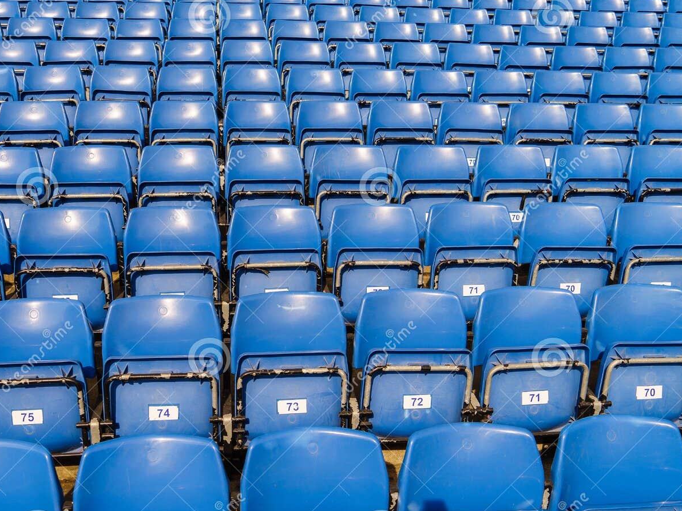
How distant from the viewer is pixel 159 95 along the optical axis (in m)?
6.60

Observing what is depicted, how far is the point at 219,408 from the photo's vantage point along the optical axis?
3349 millimetres

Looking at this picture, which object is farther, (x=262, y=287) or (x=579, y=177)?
(x=579, y=177)

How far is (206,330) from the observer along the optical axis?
3.61 meters

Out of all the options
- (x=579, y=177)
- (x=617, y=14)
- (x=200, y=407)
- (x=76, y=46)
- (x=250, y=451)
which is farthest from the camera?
(x=617, y=14)

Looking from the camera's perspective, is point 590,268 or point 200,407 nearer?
point 200,407

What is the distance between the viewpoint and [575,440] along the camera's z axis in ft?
9.62

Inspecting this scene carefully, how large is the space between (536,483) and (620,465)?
0.36 m

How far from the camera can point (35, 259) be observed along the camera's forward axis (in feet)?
13.3

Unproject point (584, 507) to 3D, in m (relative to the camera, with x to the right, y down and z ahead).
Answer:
(0.90, 0.93, 2.72)

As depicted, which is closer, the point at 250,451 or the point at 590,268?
the point at 250,451

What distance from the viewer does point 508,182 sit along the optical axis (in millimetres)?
5481

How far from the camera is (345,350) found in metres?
3.75

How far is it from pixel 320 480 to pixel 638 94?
20.6 ft

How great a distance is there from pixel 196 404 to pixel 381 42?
6.03 metres

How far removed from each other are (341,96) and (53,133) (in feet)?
8.59

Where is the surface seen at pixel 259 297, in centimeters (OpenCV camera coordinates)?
(-42, 22, 371)

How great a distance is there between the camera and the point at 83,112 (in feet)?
19.2

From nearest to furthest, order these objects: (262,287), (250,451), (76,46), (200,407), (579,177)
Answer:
(250,451) < (200,407) < (262,287) < (579,177) < (76,46)

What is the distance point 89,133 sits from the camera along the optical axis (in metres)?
5.80

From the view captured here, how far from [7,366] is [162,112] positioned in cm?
324

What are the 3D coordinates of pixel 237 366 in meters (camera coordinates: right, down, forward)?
(-0.48, 0.52, 3.37)

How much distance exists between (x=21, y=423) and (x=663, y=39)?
8.86 metres
